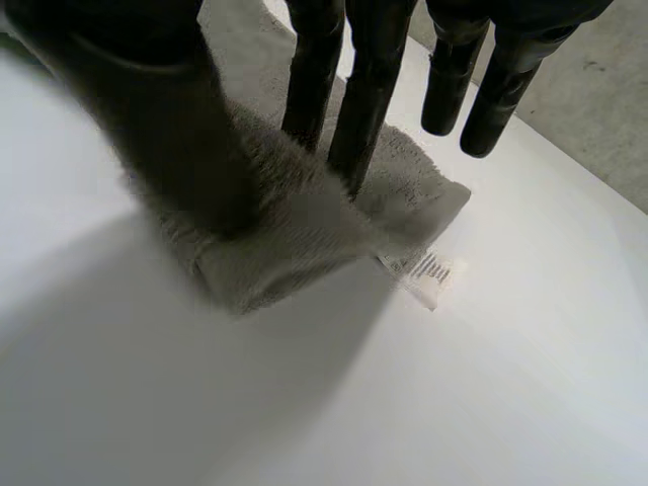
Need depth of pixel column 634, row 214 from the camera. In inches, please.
Roughly 21.9 in.
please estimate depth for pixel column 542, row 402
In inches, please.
8.4 in.
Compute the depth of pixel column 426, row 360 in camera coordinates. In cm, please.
The camera is 20.0 cm from pixel column 426, row 360.
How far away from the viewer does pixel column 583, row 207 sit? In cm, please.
46.8 cm from the camera.
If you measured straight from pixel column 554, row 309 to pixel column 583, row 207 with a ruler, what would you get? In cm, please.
25.7 cm or so.
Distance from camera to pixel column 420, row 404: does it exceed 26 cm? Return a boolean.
False
